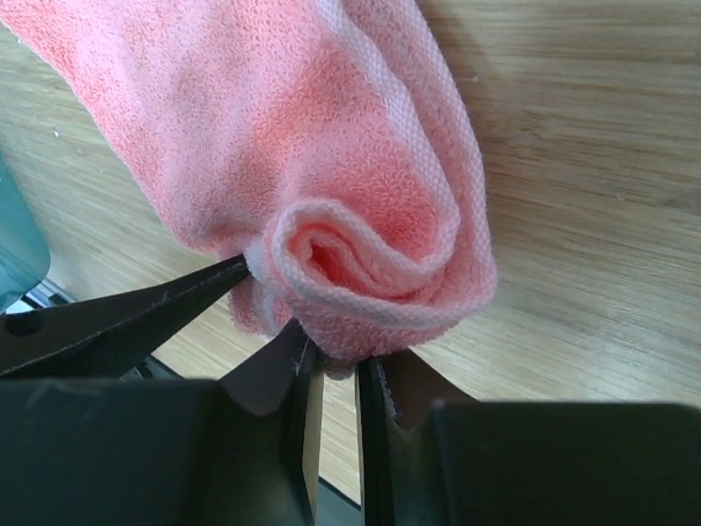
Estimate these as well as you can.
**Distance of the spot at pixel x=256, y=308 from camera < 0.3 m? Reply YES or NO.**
YES

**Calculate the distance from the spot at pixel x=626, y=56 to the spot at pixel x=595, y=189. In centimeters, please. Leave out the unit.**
2.8

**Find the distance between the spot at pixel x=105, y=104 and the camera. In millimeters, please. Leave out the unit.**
180

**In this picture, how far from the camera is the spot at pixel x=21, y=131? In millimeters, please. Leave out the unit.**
328

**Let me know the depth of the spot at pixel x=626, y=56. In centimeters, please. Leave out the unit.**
8.7

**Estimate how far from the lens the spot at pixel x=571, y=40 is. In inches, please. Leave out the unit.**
3.6

